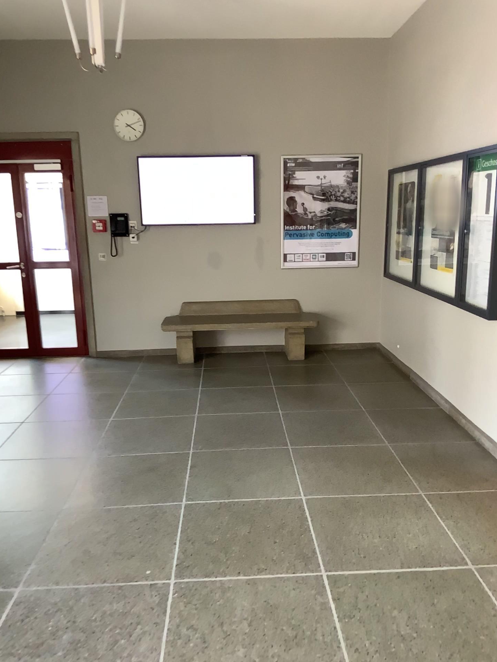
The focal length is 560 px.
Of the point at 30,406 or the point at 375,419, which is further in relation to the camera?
the point at 30,406

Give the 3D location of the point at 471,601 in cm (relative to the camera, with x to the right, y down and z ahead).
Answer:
(94, 114, 235)

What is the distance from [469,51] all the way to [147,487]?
12.1 feet

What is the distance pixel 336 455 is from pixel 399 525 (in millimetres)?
855

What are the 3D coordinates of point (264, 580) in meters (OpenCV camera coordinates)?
(0.07, 1.11, 2.49)

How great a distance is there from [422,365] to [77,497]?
10.1ft

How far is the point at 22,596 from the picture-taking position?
2449 millimetres

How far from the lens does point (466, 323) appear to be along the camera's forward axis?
13.5 ft

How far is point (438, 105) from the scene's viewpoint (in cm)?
441

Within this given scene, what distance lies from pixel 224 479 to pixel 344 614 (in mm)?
1281

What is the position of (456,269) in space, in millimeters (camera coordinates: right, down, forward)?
(1582, -471, 4227)

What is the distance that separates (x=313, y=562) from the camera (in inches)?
103

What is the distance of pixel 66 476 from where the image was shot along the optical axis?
11.5 feet

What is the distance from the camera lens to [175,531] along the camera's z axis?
9.50 ft

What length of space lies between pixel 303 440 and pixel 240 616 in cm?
177

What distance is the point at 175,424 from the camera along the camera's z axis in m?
4.29

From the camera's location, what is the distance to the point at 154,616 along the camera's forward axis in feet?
7.54

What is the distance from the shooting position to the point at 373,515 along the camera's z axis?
9.81 feet

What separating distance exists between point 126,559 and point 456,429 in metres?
2.58
